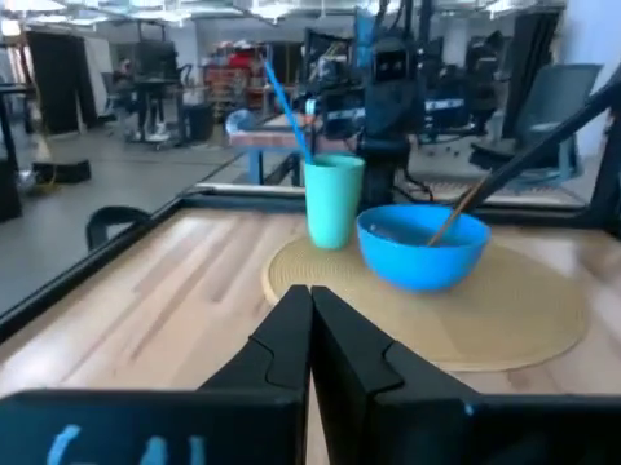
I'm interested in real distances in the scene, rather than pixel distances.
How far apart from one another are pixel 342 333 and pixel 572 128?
75.8cm

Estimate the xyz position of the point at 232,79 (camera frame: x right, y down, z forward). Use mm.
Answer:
(-918, -1785, 4832)

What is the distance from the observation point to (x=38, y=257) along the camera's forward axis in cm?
274.7

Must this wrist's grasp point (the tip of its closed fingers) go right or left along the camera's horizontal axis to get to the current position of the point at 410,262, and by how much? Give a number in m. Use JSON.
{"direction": "right", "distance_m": 0.107}

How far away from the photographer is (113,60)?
4657mm

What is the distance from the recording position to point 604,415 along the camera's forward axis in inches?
1.46

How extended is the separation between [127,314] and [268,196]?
0.46 m

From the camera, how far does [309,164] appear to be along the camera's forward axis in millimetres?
579

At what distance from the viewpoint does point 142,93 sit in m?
4.84

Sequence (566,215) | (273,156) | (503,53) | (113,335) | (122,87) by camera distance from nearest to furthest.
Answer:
(113,335) → (566,215) → (273,156) → (503,53) → (122,87)

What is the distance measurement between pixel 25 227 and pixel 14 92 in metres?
1.75

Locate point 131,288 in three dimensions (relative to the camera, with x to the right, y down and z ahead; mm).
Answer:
(-218, 68, 492)

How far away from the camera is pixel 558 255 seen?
61.8 centimetres

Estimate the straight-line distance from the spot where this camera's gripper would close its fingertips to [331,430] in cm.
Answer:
3.3

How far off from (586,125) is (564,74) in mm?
2355

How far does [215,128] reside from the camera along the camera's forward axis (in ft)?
16.52

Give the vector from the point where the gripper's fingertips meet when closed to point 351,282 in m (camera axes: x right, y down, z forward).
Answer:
(0.048, 0.041, 0.411)

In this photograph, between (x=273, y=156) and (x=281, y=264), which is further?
(x=273, y=156)

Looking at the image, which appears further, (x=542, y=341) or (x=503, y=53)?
(x=503, y=53)

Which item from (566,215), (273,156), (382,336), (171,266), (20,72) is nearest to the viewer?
(382,336)

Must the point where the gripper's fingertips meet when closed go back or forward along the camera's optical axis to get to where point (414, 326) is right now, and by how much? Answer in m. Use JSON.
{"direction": "forward", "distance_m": 0.323}

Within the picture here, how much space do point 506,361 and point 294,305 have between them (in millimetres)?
358

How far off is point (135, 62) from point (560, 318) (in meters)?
5.22

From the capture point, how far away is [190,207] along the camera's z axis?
0.81 meters

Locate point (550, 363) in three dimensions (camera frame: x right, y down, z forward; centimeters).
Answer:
(21.2, 11.7, 38.6)

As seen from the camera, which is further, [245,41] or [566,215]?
[245,41]

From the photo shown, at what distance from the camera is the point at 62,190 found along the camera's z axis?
13.865 feet
